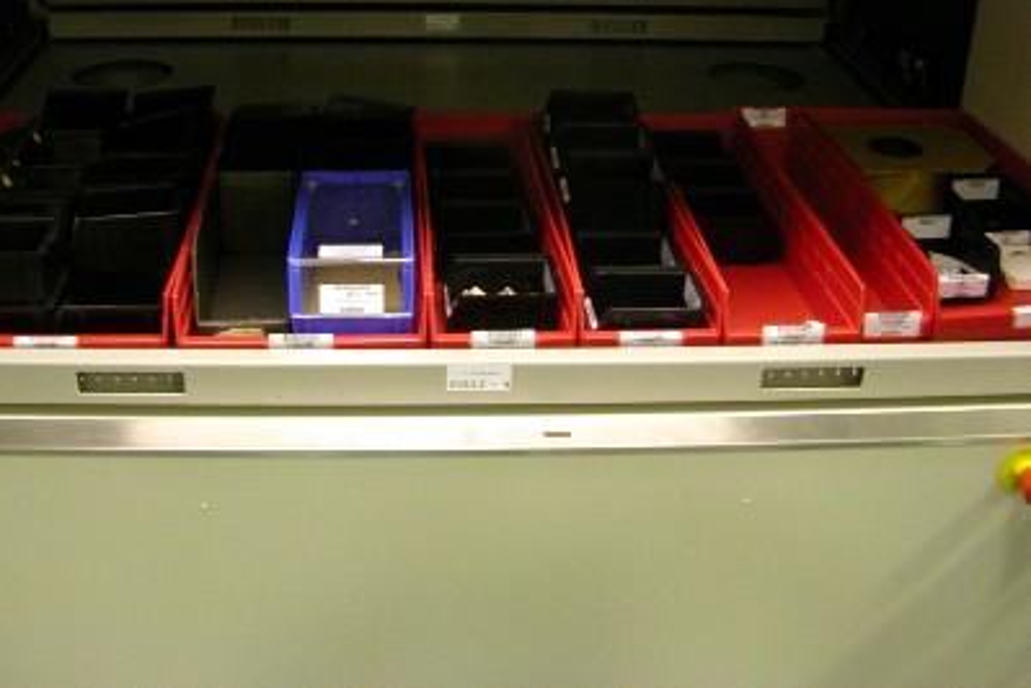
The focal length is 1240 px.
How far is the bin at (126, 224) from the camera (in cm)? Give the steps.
Opposite edges: (71, 227), (183, 227)
True size ≈ 13.6 cm
Size in the image = 183 - 71 = 112 px
Depth = focal length · true size / size in the image = 1240 · 13.6 / 112 = 150.6 cm
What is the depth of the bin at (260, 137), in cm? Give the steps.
Opposite edges: (222, 137), (312, 137)
True size ≈ 13.0 cm
Size in the image = 312 - 222 = 90 px
Depth = focal length · true size / size in the image = 1240 · 13.0 / 90 = 179.1 cm
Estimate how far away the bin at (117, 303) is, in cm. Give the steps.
Opposite edges: (56, 307), (162, 307)
True size ≈ 12.3 cm
Size in the image = 162 - 56 = 106 px
Depth = focal length · true size / size in the image = 1240 · 12.3 / 106 = 143.9 cm
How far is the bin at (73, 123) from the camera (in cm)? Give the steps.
Opposite edges: (40, 114), (126, 114)
True size ≈ 12.3 cm
Size in the image = 126 - 40 = 86 px
Depth = focal length · true size / size in the image = 1240 · 12.3 / 86 = 177.3 cm
